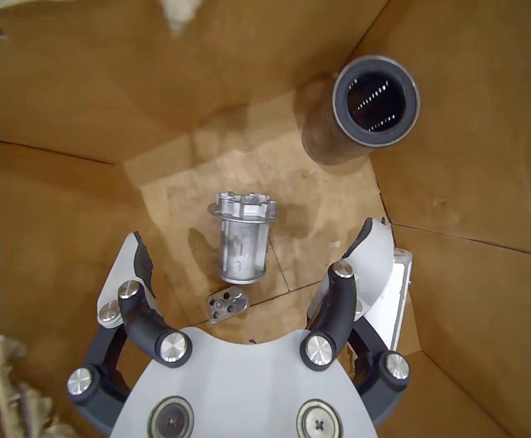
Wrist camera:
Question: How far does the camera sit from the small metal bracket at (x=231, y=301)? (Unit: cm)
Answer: 17.9 centimeters

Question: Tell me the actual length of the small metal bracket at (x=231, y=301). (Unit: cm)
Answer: 3.6 centimeters

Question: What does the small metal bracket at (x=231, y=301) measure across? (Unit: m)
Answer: 0.024 meters

